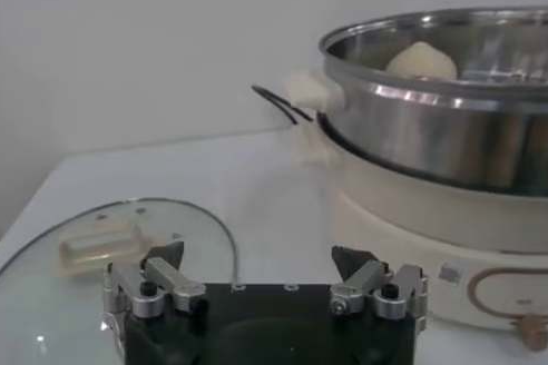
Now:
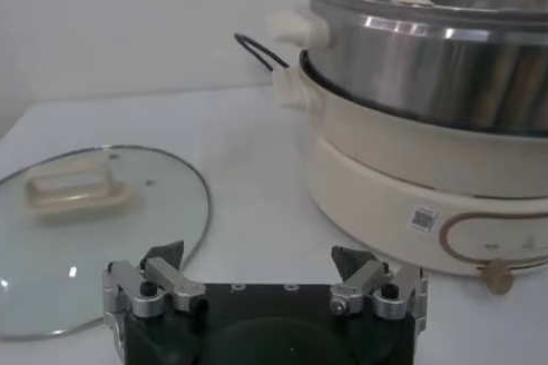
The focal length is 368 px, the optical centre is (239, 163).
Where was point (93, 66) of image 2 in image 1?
[119, 120]
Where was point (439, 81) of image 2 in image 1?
[453, 146]
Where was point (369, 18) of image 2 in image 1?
[379, 86]
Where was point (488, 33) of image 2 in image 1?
[497, 103]
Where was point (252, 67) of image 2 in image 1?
[269, 111]
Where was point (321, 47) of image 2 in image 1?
[337, 109]
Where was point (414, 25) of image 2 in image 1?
[424, 94]
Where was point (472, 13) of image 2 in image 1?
[480, 86]
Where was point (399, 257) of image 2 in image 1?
[427, 311]
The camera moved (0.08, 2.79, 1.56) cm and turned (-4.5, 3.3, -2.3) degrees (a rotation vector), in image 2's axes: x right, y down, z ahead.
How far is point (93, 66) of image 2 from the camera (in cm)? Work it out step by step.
Same point in image 1: (119, 120)
Lens distortion: small
Corrected for the turn = (119, 120) rotated by (4.5, -3.3, 2.3) degrees = (96, 84)
Shift in y = 84 - 66 = 18 px
Pixels from centre = 84 - 163 = -79 px
Depth = (focal length * move down - pixels from centre * move ahead) / shift = (368 * 2.79 - (-79) * 1.56) / 18 = (1026.72 - (-123.24)) / 18 = 1149.96 / 18 = 63.9 cm
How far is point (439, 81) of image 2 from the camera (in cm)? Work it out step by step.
Same point in image 1: (453, 146)
Lens distortion: small
Corrected for the turn = (453, 146) rotated by (4.5, -3.3, 2.3) degrees = (428, 126)
Shift in y = 126 - 81 = 45 px
Pixels from centre = 126 - 163 = -37 px
Depth = (focal length * move down - pixels from centre * move ahead) / shift = (368 * 2.79 - (-37) * 1.56) / 45 = (1026.72 - (-57.72)) / 45 = 1084.44 / 45 = 24.1 cm
